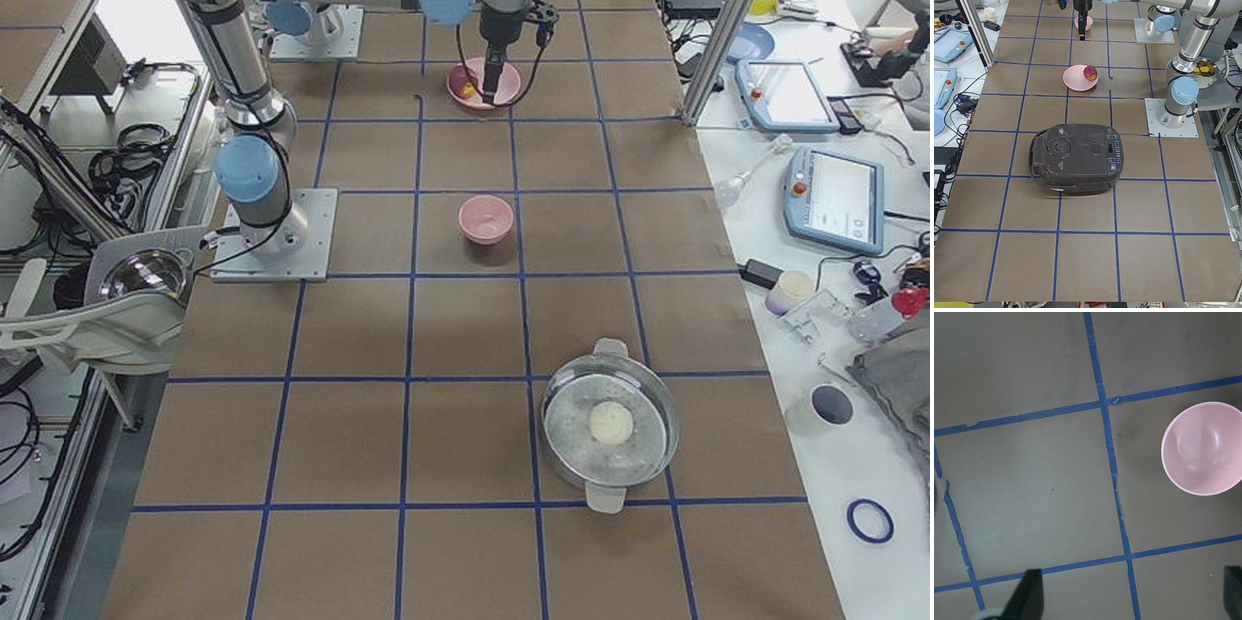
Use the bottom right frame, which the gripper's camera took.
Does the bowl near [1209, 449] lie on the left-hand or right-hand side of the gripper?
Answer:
To line up with the bowl near [1209, 449], the gripper must shift right.
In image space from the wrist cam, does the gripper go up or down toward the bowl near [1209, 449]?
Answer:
To point straight at the bowl near [1209, 449], the robot's hand shifts in its camera picture up.
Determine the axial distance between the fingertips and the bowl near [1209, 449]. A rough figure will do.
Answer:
The approach-axis offset between the TCP and the bowl near [1209, 449] is 11 inches.
